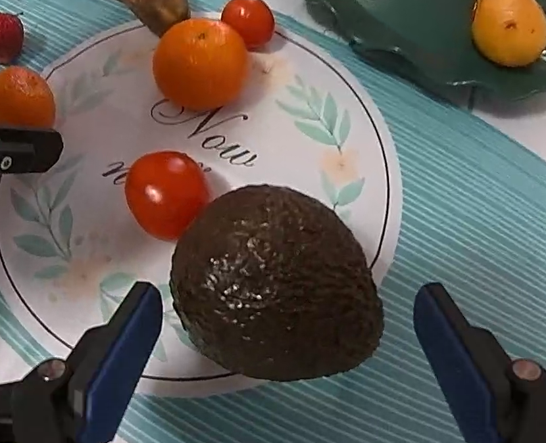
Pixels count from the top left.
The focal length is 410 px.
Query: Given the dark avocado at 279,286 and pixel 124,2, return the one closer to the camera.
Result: dark avocado at 279,286
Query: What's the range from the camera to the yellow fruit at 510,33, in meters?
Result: 0.186
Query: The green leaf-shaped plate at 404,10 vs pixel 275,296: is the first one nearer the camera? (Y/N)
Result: N
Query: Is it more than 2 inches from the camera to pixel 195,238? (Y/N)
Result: Y
